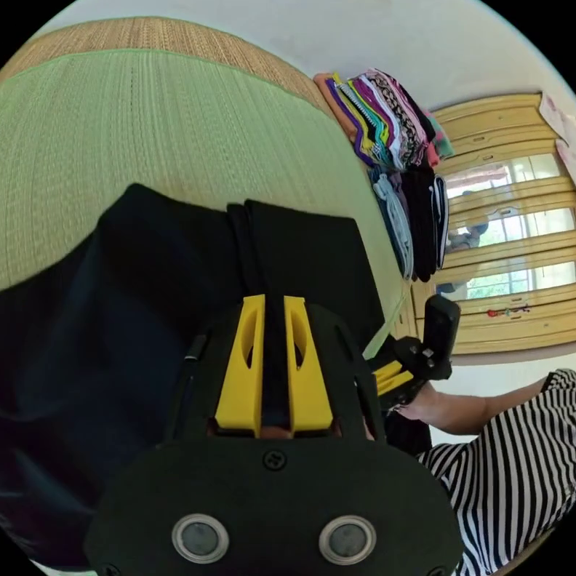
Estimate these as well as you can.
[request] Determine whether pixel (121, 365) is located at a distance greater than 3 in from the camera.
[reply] yes
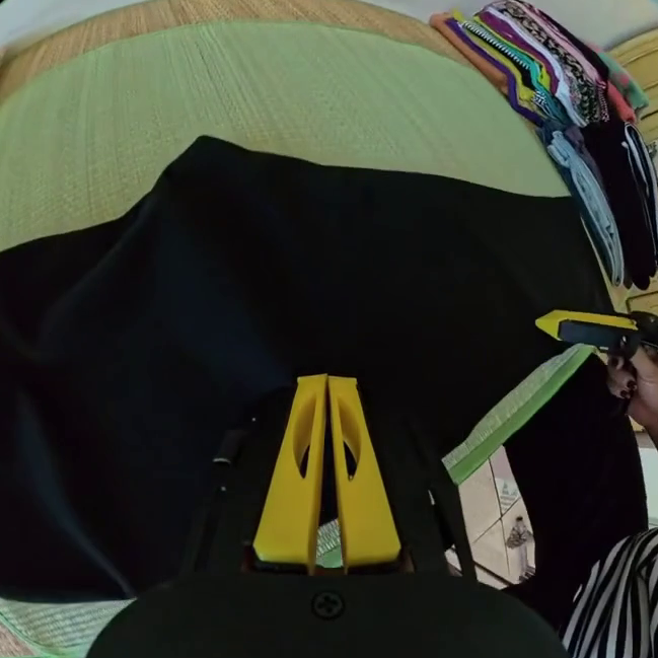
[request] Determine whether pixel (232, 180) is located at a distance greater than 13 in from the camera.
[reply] no
